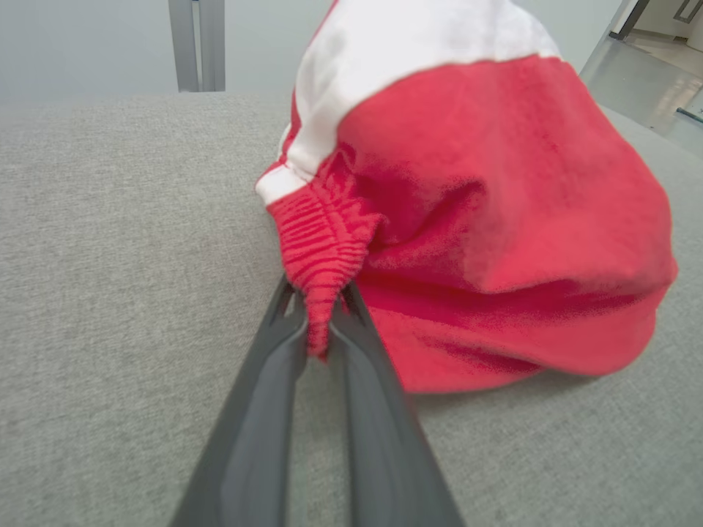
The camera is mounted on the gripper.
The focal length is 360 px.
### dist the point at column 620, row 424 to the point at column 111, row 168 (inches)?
11.1 inches

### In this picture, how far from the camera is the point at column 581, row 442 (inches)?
6.0 inches

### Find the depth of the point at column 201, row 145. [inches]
8.8 inches

